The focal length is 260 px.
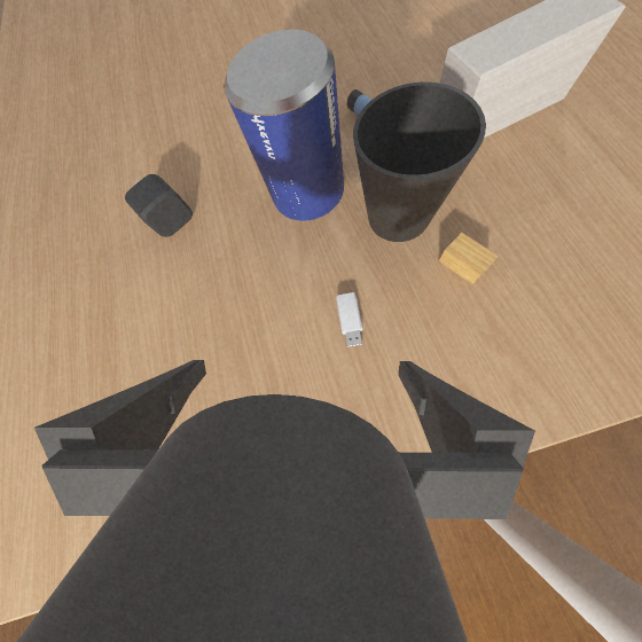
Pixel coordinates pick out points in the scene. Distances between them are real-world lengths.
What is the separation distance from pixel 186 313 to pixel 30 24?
67.6cm

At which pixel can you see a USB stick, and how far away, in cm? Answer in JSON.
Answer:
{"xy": [350, 319], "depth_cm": 21.7}

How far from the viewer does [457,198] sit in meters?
0.244

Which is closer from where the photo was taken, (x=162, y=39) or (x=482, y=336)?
(x=482, y=336)

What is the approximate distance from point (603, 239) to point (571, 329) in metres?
0.086

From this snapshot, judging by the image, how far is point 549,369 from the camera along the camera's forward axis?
19.4cm

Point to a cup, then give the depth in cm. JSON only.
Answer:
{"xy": [414, 146], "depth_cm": 21.3}

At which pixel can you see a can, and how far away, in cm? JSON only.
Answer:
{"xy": [290, 119], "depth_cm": 16.5}

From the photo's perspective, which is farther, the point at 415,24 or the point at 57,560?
the point at 415,24

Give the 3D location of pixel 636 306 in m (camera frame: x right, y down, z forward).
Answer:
(0.237, -0.011, 0.197)

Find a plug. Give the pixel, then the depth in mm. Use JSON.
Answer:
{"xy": [158, 205], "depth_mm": 248}

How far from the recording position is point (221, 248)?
0.877 ft

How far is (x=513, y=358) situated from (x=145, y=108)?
0.514 meters

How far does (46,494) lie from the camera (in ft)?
0.727

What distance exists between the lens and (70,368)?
0.253m

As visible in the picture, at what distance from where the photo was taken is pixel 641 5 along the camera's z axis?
0.278m

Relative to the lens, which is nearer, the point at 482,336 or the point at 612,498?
the point at 482,336

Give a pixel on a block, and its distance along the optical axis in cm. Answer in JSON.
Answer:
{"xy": [468, 258], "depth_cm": 20.8}

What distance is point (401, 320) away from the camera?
220 millimetres

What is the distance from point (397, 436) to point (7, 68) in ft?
2.614

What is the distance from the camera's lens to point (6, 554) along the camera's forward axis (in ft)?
0.697

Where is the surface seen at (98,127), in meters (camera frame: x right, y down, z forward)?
(-0.299, -0.259, 0.352)
